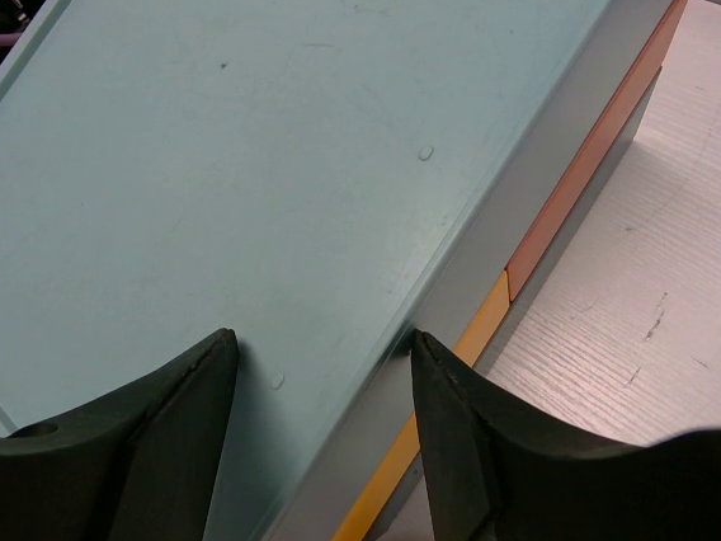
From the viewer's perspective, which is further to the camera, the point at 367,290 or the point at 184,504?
the point at 367,290

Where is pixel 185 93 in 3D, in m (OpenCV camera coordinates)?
(-0.066, -0.067, 0.187)

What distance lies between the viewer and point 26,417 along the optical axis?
166 millimetres

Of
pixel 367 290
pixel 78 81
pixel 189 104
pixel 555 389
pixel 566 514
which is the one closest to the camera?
pixel 566 514

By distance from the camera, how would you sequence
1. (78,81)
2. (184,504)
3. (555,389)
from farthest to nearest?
(555,389) > (78,81) > (184,504)

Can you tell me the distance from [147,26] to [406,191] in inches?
5.55

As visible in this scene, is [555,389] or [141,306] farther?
[555,389]

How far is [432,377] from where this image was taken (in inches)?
4.60

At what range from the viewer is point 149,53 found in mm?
200

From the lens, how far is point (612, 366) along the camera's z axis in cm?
32.5

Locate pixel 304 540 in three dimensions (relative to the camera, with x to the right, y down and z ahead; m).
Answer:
(-0.019, 0.088, 0.159)

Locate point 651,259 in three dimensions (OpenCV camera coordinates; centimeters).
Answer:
(19.5, -0.7, 33.6)

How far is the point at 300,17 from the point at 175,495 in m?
0.16

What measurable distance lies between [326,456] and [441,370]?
0.05 metres

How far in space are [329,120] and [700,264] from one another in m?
0.29

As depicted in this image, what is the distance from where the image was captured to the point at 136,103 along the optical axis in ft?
0.64

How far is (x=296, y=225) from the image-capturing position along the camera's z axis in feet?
0.51

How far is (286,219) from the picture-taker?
0.517 ft

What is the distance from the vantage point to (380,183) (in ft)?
0.49

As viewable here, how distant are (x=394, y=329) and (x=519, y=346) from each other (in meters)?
0.23

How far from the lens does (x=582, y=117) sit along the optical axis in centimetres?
18.4

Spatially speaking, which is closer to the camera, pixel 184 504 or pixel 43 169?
pixel 184 504

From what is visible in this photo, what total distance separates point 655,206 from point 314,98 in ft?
0.92
